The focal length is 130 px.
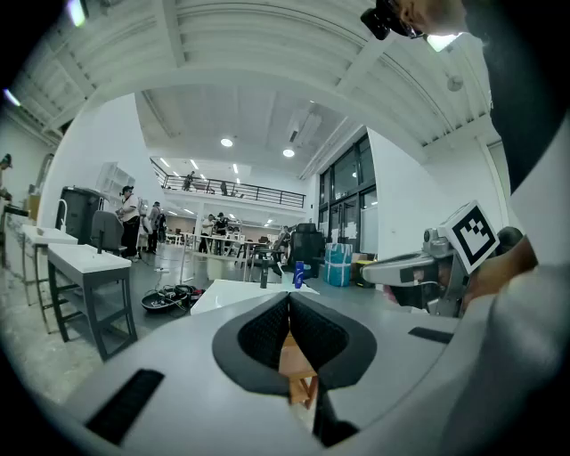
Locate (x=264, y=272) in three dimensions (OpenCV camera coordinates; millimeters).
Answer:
(-126, 265, 766)

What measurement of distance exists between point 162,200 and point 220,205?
2.61 m

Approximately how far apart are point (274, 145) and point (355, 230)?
504.6 centimetres

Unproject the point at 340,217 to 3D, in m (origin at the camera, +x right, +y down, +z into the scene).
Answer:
(1.920, -0.343, 4.540)

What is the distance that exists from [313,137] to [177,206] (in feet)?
22.18

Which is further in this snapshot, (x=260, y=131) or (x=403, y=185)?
(x=260, y=131)

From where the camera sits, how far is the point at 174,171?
5666mm

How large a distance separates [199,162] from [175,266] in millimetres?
6054

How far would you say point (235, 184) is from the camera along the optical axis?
6260 millimetres

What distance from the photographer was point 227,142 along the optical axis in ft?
15.61

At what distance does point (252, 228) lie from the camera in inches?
291.99

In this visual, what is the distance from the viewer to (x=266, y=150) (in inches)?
236.21

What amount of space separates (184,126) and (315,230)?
22.606 ft

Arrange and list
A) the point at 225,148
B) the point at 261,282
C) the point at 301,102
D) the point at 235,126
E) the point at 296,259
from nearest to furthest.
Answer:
1. the point at 261,282
2. the point at 296,259
3. the point at 301,102
4. the point at 235,126
5. the point at 225,148

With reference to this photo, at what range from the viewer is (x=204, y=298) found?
48.5 cm

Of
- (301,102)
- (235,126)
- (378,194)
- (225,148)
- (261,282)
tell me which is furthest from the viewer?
(225,148)

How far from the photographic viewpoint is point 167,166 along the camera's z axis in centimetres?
543.7

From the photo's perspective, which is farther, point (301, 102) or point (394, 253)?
point (301, 102)

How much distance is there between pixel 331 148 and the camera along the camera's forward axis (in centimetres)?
478.5

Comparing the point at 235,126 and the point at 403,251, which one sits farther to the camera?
the point at 235,126

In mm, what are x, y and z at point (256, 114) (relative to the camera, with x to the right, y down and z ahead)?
(-1116, -4318, 4171)

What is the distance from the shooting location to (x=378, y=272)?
0.496 ft

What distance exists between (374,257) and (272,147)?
601.7 centimetres
